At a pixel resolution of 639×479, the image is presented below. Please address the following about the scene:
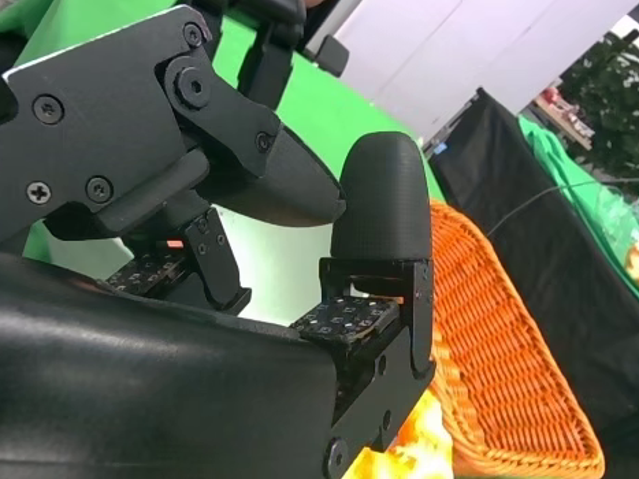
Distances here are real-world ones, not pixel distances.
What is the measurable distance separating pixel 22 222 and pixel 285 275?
1.152 ft

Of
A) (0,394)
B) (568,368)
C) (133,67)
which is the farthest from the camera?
(568,368)

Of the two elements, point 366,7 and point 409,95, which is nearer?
point 366,7

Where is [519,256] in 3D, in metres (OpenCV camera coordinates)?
(0.399, 0.034, 1.048)

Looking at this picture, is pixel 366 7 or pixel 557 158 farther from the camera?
pixel 366 7

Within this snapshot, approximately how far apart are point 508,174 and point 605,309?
37.3 cm

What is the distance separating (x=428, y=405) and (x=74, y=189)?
269 mm

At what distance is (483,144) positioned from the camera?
3.973 feet

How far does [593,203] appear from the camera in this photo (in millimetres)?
1029

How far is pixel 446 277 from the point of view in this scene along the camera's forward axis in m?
0.570

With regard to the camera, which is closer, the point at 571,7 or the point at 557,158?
the point at 557,158

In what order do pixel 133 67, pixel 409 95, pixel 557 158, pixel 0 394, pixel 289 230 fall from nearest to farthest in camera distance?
pixel 0 394
pixel 133 67
pixel 289 230
pixel 557 158
pixel 409 95

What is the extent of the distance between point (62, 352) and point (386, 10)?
2427 mm

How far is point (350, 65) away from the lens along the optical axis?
2.411 m

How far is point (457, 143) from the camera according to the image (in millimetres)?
1267

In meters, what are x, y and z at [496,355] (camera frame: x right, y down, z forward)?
(0.167, 0.110, 0.497)

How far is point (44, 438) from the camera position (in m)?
0.066

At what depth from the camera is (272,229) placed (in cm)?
47.0

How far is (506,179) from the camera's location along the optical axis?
1.133 m

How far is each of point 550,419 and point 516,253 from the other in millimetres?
658

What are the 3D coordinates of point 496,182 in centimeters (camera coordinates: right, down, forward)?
(38.8, -12.5, 115.4)

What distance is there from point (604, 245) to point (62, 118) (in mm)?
1029

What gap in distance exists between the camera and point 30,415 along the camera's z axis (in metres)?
0.065
